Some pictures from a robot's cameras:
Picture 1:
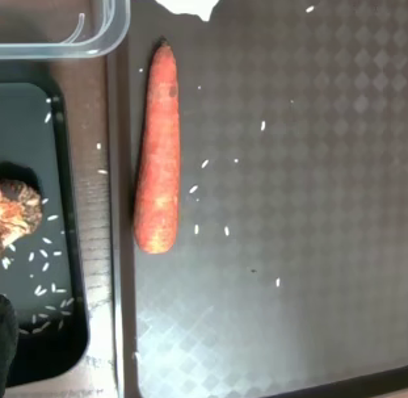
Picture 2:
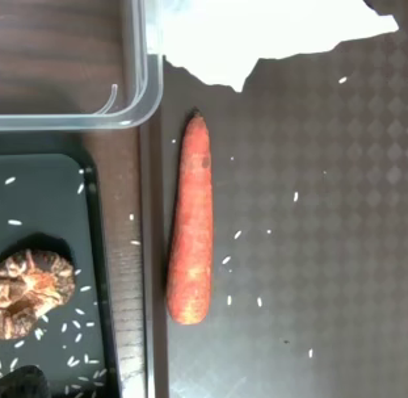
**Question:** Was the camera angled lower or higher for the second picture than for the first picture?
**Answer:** higher

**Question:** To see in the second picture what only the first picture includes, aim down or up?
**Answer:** down

